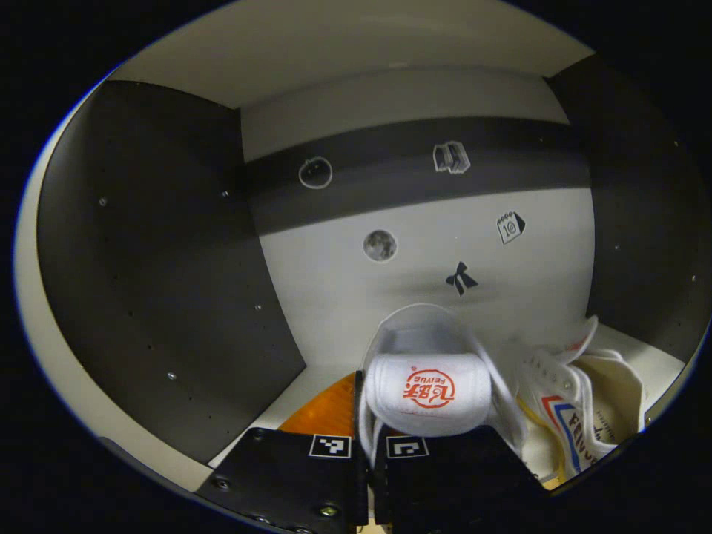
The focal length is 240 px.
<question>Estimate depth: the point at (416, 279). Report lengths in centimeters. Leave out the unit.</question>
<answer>28.4</answer>
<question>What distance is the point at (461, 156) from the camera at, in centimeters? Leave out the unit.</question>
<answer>23.3</answer>
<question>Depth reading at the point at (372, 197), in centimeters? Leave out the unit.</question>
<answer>26.4</answer>
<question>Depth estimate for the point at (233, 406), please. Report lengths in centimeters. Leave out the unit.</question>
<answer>18.7</answer>
